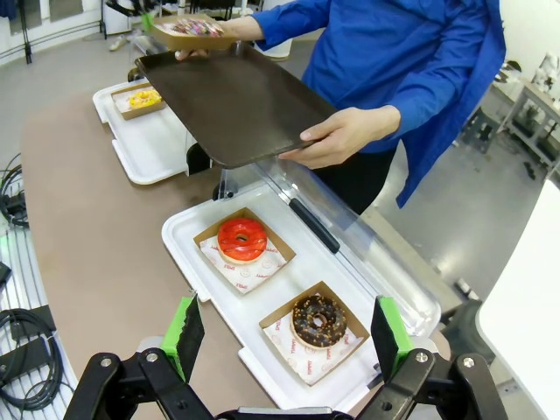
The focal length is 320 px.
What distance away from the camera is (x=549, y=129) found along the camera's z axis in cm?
350.3

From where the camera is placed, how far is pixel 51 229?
1.736ft

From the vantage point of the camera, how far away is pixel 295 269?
578mm

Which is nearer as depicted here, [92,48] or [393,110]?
[393,110]

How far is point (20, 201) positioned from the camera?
2.207 ft

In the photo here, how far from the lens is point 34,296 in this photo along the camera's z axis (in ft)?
1.856

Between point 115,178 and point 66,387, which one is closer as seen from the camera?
point 66,387

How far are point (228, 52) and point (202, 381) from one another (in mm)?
674

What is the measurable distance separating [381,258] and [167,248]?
1.175ft

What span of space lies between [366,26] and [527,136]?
4.454 meters

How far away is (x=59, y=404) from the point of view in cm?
44.2

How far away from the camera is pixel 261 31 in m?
0.691

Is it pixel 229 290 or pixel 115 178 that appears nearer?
pixel 229 290

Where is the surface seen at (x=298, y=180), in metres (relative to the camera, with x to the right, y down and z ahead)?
(0.028, -0.054, 0.479)

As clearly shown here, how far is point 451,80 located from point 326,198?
1.196 feet

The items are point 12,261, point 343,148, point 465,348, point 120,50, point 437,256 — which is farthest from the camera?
point 120,50

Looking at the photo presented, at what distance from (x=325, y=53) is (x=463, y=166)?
8.436 ft

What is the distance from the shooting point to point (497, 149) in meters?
3.146

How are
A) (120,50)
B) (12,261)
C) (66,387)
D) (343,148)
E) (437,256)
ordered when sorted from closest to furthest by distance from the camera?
(343,148)
(66,387)
(12,261)
(437,256)
(120,50)

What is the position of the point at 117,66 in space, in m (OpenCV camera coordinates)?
(-1.562, -1.434, 2.532)

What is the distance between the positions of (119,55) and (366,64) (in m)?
3.058

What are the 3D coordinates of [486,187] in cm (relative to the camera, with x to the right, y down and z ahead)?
(194.8, -27.2, 256.3)

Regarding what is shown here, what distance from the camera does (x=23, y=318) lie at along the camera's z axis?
513 millimetres
